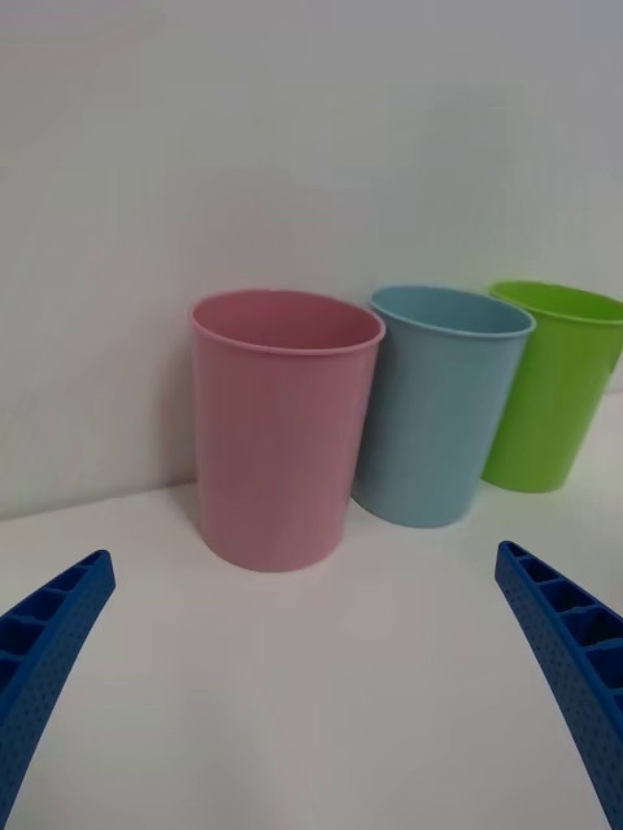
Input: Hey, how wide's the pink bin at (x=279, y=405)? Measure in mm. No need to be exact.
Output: roughly 144 mm
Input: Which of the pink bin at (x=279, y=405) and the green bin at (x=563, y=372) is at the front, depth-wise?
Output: the pink bin
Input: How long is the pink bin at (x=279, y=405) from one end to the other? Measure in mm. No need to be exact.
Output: roughly 267 mm
